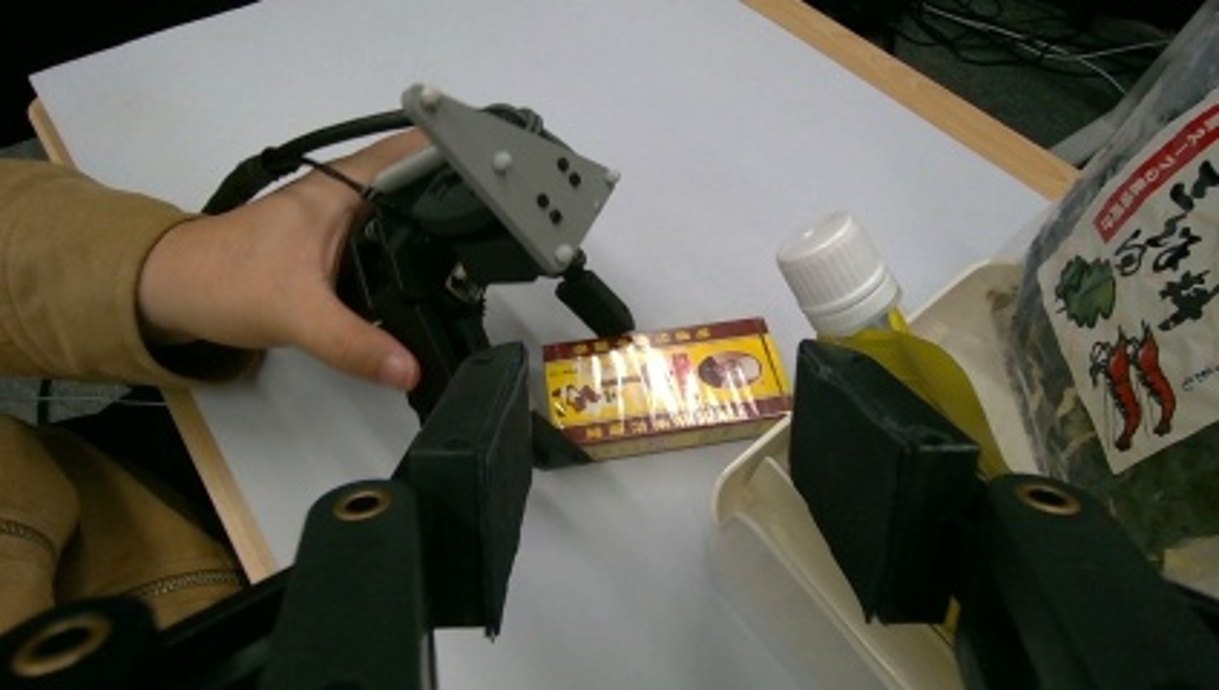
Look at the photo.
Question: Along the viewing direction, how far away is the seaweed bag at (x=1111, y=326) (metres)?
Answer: 0.237

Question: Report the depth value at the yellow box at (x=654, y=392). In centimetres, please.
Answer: 31.3

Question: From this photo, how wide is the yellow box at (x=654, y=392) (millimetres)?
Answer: 62

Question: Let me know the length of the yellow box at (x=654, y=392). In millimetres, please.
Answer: 118

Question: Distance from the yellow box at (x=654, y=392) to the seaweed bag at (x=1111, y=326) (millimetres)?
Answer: 188

